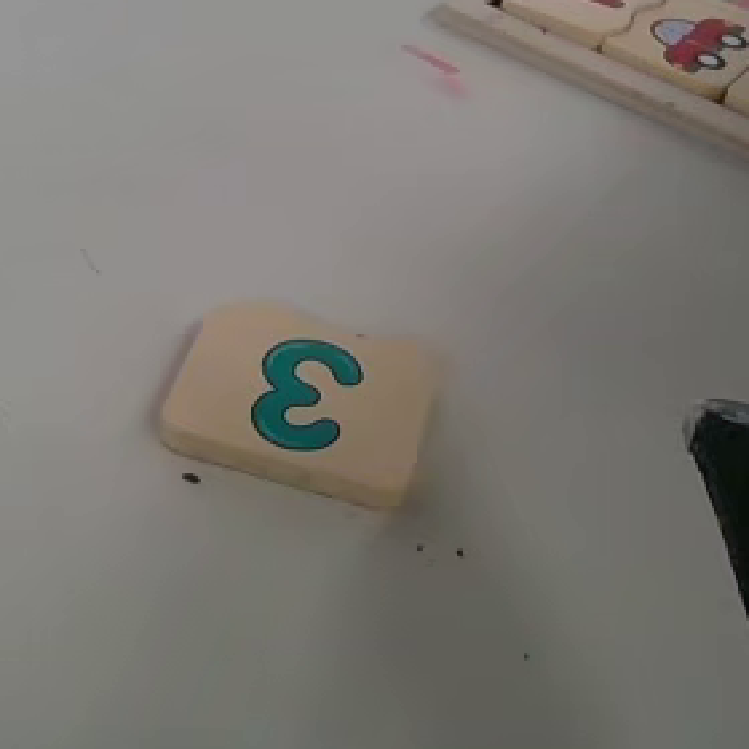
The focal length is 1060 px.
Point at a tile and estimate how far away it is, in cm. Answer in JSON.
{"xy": [290, 399], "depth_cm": 14.8}
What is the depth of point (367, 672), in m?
0.122
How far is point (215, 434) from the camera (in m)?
0.143
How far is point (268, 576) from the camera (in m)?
0.131
